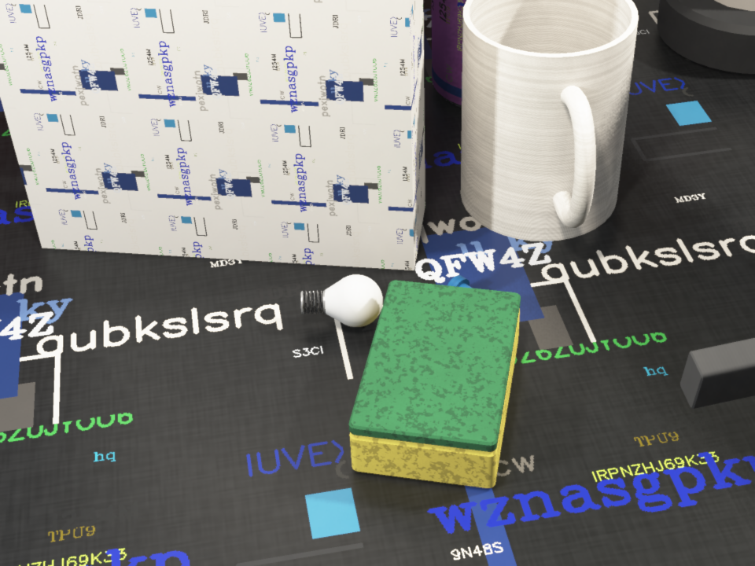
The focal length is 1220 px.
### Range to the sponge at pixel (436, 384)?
Looks like 53.3cm.

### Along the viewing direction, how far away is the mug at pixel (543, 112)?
The camera is 60.1cm from the mug at pixel (543, 112).

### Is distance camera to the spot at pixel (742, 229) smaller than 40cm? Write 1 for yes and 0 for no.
0

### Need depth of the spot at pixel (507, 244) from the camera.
It's about 65.3cm away.

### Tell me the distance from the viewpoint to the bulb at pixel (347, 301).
I'd say 59.1cm.

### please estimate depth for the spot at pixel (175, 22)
The depth is 56.0cm.

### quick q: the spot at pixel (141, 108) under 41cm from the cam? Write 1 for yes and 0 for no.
0

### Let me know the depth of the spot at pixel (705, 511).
Approximately 51.4cm.

